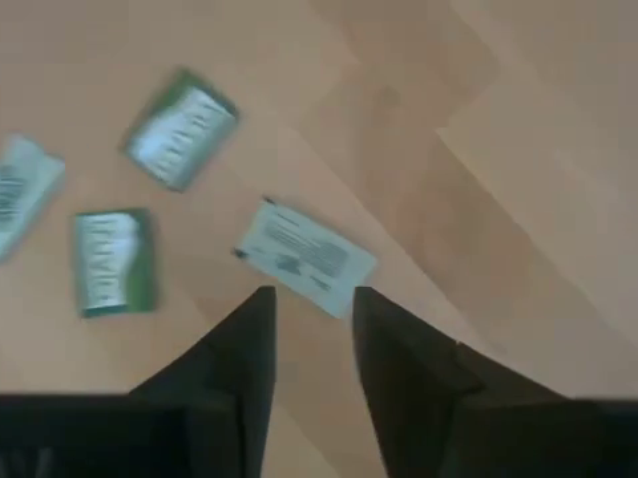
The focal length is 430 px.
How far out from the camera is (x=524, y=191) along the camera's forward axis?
0.690 ft

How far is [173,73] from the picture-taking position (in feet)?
0.695

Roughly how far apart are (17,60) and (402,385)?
249mm

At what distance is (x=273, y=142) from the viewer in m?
0.211

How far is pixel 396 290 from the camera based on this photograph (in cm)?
20.9

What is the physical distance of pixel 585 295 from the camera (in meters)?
0.209

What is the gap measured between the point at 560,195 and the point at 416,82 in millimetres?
84

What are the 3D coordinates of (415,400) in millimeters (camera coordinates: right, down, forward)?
(16, 28, 77)

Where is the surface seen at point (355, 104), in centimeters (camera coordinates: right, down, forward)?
(1.7, -6.5, 21.2)

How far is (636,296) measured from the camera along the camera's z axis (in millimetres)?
209

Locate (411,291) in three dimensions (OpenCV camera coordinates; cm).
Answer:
(4.3, 2.5, 20.9)

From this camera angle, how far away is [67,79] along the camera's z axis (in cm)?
21.2

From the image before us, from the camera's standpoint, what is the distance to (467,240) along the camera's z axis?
20.9cm

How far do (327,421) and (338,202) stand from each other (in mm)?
104

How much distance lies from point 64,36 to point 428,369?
0.796 feet

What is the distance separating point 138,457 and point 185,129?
19.4cm

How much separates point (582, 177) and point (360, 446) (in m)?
0.162

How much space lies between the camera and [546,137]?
21.1cm
